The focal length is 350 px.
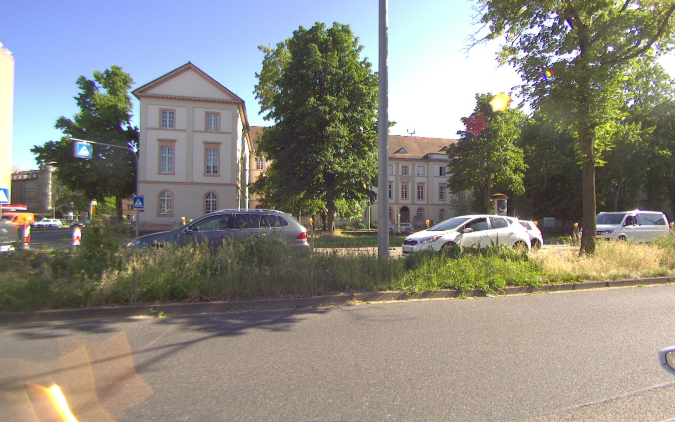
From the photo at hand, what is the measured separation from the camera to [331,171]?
79.9 ft

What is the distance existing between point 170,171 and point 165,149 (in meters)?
2.03

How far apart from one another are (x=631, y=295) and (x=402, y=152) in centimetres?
5943

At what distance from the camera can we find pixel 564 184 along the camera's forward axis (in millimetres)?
38894

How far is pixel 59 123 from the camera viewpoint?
32921mm

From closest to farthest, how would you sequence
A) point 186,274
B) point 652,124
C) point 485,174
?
point 186,274, point 485,174, point 652,124

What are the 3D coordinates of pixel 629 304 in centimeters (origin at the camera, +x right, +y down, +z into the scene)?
(501, 151, 599)

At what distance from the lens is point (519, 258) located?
25.5 ft

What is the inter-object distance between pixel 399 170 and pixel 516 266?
187ft

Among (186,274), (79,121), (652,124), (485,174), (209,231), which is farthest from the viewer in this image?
(652,124)

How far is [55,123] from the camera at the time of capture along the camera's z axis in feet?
109

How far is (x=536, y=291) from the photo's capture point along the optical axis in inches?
275

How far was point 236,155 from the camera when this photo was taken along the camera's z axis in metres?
35.3

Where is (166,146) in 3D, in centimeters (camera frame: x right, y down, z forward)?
(-1653, -615, 3289)

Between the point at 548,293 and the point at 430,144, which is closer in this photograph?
the point at 548,293

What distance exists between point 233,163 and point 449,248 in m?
29.4

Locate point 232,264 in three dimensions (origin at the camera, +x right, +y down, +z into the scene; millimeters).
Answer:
(-1852, 848, 5966)

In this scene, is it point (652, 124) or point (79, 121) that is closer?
point (79, 121)

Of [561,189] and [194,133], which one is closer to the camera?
[194,133]

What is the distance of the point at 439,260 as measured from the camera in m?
7.11

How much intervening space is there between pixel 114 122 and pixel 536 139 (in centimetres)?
4420

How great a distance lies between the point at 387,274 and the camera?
22.2 ft

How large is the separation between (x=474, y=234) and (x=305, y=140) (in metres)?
18.0
